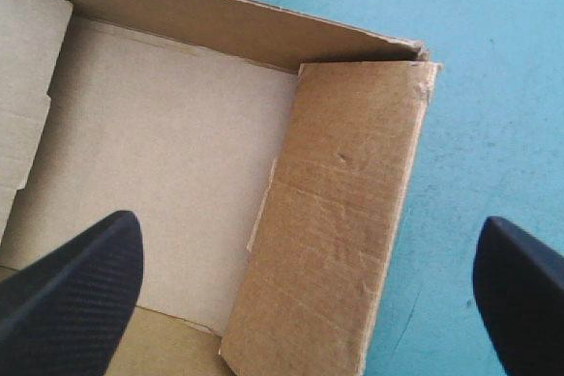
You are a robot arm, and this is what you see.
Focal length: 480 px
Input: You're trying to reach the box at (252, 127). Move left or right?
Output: For the box at (252, 127), it's left.
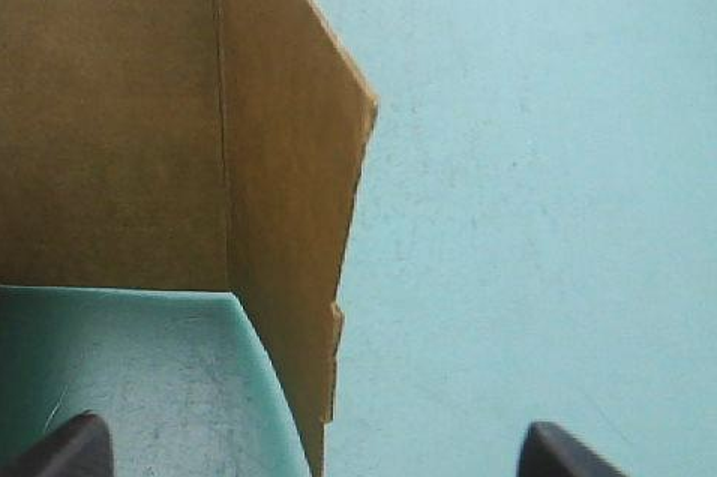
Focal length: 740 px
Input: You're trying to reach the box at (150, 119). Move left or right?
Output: For the box at (150, 119), it's left.
